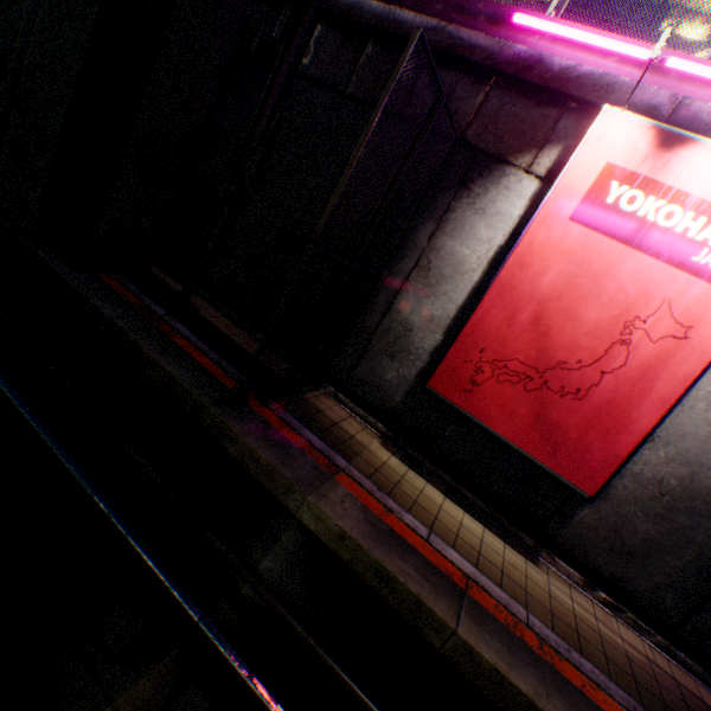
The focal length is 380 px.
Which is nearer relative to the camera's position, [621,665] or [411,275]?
[621,665]

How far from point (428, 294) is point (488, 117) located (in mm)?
2874

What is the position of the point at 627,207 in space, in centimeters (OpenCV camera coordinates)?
(342, -185, 478)

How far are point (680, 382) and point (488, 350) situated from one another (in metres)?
2.24

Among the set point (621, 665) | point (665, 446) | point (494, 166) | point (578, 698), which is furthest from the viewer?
point (494, 166)

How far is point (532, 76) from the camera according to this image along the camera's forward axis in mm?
5504

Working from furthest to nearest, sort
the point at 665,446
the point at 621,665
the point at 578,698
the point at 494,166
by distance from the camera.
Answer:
1. the point at 494,166
2. the point at 665,446
3. the point at 621,665
4. the point at 578,698

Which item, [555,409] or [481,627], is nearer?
[481,627]

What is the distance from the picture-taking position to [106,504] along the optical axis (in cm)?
403

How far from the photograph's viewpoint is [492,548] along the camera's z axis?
547cm

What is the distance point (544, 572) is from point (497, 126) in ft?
22.2

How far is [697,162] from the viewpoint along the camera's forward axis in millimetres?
4480

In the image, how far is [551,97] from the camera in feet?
18.3

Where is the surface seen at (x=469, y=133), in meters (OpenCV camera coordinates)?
(1.84, -3.56, 6.05)

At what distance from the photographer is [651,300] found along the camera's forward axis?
4742 millimetres

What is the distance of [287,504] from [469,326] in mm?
3512

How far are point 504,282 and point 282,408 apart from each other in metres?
3.77

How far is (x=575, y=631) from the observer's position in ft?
15.7

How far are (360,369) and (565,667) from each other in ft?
15.7

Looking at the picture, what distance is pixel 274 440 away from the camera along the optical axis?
16.6 ft

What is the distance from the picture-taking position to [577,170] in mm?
4960

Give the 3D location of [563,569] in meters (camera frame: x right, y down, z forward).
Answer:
(3.14, 3.23, 5.82)

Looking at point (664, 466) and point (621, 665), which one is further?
point (664, 466)
